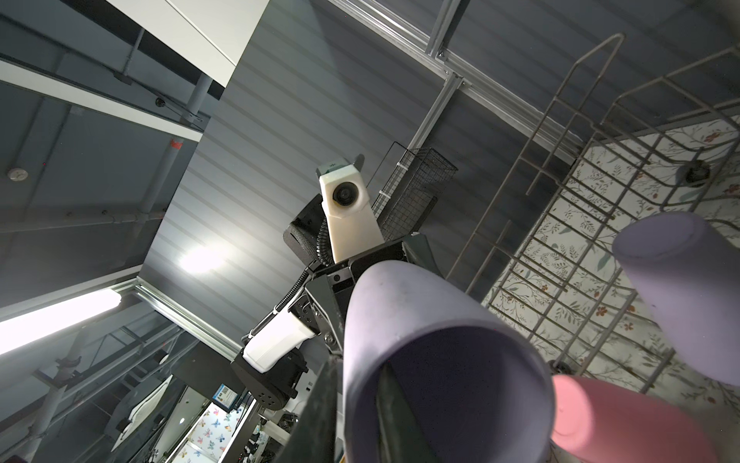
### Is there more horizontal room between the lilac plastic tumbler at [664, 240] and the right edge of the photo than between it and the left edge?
no

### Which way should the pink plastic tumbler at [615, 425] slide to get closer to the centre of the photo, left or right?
left

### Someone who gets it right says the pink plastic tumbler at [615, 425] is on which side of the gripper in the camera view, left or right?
right

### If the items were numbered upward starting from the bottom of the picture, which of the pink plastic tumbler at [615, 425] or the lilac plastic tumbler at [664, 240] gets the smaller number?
the pink plastic tumbler

